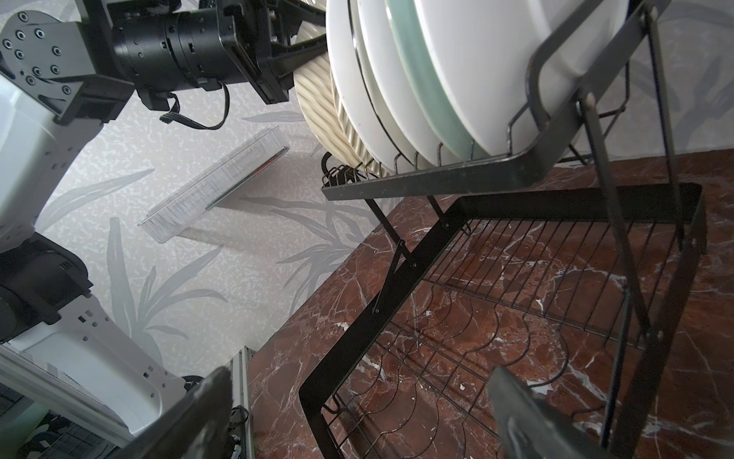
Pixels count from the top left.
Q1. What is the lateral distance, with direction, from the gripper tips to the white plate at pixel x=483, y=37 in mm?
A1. 54 mm to the right.

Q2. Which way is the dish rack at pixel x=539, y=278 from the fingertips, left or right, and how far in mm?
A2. 240 mm to the right.

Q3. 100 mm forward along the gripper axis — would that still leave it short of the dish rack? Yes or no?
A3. Yes.

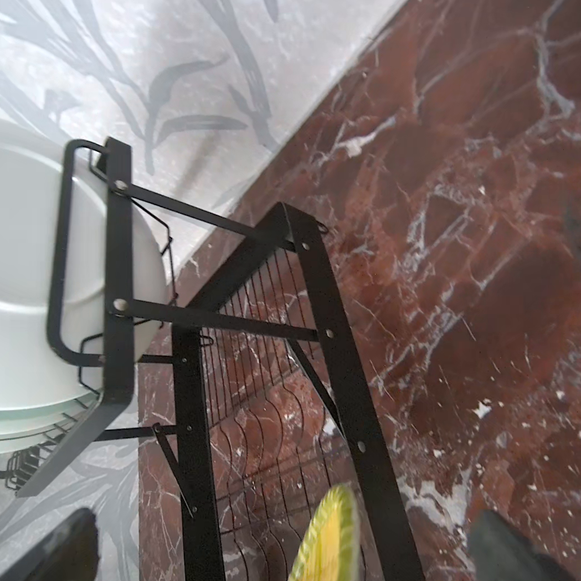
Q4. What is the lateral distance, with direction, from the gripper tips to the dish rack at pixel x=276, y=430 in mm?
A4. 8 mm to the left.

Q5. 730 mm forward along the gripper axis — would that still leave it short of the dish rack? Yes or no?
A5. No.

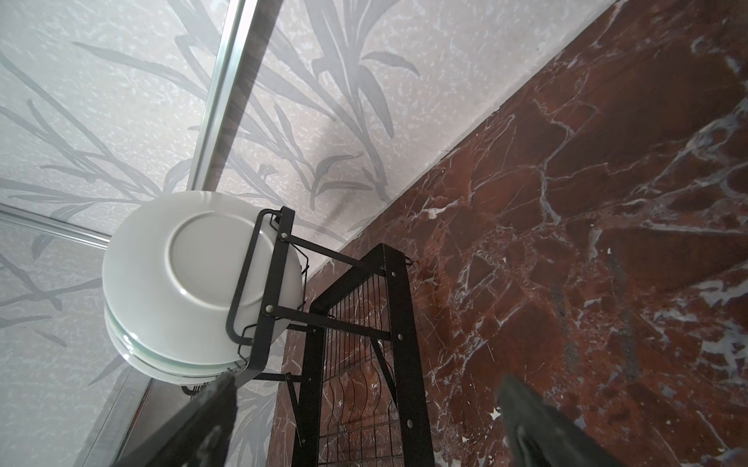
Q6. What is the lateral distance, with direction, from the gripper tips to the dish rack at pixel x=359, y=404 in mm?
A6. 12 mm to the left.

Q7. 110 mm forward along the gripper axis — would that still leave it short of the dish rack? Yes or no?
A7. Yes.

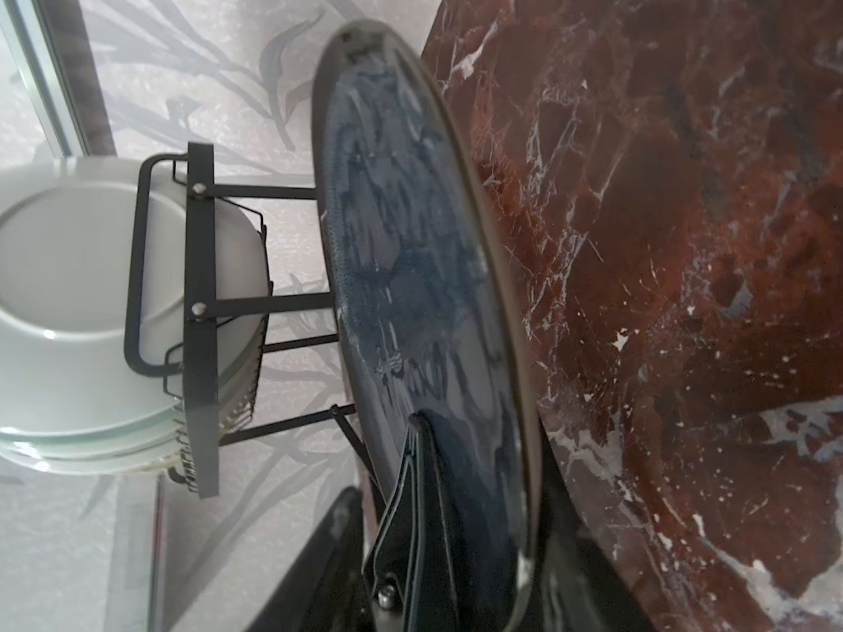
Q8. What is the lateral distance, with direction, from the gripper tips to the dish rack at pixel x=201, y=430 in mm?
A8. 157 mm to the left.

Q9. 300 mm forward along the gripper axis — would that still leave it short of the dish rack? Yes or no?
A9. No.

